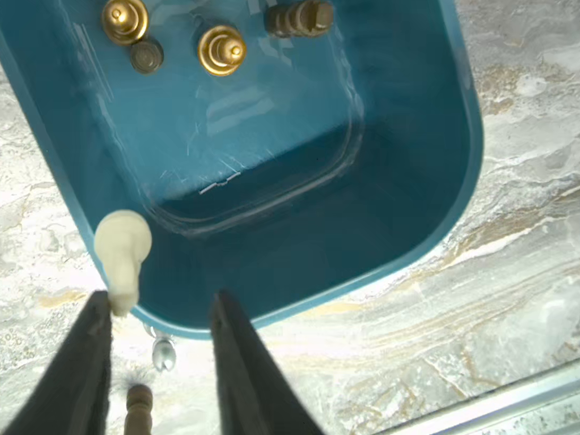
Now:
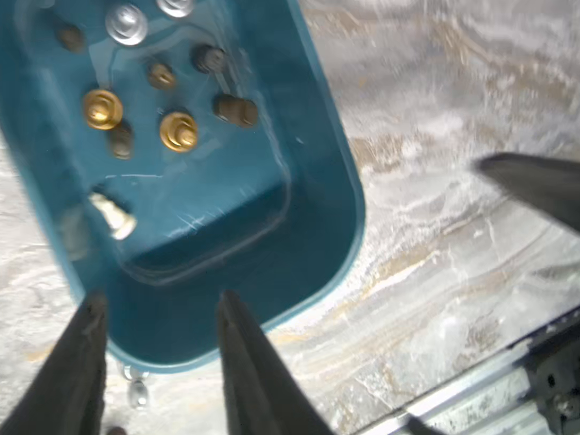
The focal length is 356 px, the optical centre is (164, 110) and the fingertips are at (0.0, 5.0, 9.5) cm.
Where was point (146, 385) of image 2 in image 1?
[173, 345]
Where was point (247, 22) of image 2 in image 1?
out of view
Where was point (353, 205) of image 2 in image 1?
[464, 156]
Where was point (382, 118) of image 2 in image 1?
[494, 41]
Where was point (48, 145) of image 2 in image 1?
[55, 61]
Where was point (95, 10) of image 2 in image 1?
out of view
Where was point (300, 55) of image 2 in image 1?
out of view
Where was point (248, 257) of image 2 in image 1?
[303, 209]
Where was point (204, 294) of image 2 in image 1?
[244, 250]
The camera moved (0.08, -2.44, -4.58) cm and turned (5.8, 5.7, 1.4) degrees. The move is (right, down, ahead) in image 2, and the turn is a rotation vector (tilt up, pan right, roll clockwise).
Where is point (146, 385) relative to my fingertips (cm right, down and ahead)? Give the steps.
Same point in image 1: (173, 345)
Lens distortion: small, but non-square pixels can throw off triangulation
Depth ≈ 25.6 cm
Right of the camera ≈ -1.3 cm
Down from the camera ≈ 18.6 cm
Offset = (right, down, depth) - fingertips = (-1.3, 18.6, 25.6) - (0.0, 5.0, 9.5) = (-1.3, 13.6, 16.1) cm
Between the fingers? no
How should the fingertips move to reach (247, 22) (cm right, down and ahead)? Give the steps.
Same point in image 1: out of view, so can't triangulate
Depth ≈ 23.2 cm
Right of the camera ≈ 5.4 cm
Down from the camera ≈ -5.4 cm
Offset = (right, down, depth) - fingertips = (5.4, -5.4, 23.2) - (0.0, 5.0, 9.5) = (5.4, -10.4, 13.7) cm
Between the fingers? no
